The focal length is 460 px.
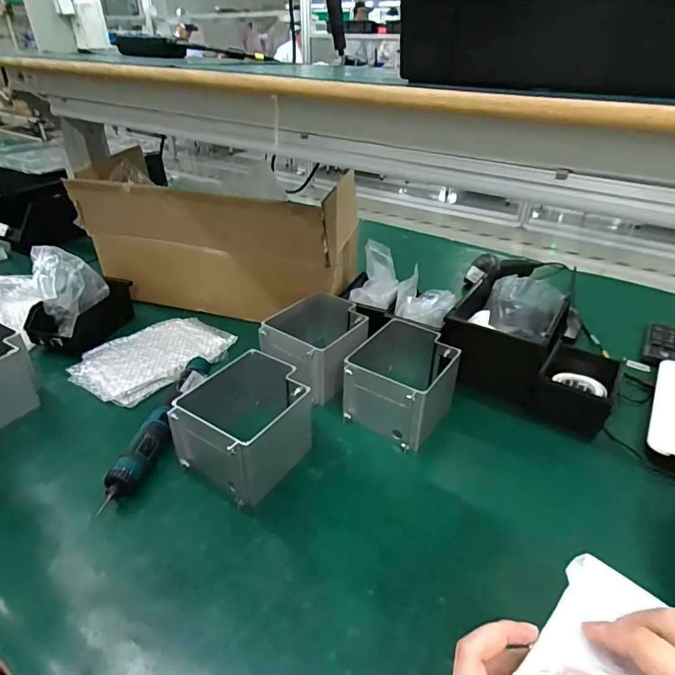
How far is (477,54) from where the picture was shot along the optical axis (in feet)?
1.384

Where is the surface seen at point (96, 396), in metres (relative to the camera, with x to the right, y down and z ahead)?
(-0.376, 0.092, 0.717)

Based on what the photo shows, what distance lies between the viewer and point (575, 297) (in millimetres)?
1025

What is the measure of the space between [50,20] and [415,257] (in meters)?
0.944

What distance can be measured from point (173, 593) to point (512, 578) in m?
0.352

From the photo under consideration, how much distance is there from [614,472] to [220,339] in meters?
0.644

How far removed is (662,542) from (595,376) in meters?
0.235

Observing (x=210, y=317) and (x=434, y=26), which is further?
(x=210, y=317)

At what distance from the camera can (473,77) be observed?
17.07 inches

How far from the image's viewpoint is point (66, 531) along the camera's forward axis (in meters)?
0.531

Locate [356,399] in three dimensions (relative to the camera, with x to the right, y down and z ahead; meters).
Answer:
(0.027, 0.088, 0.656)

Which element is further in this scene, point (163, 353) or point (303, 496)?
point (163, 353)

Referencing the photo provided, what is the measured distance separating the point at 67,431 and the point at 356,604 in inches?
18.61

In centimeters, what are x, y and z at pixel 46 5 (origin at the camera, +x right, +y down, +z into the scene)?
(-55.4, -63.3, 87.7)

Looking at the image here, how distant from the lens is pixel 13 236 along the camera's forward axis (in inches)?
45.39

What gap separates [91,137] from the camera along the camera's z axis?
3.287 ft

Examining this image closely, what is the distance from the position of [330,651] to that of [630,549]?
347 millimetres

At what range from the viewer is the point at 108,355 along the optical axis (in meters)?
0.795

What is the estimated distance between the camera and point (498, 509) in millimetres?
557

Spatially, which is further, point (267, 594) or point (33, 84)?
point (33, 84)

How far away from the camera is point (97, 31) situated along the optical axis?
3.043ft

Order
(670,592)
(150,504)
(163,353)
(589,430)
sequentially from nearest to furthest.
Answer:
(670,592), (150,504), (589,430), (163,353)

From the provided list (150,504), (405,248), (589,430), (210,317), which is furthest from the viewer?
(405,248)
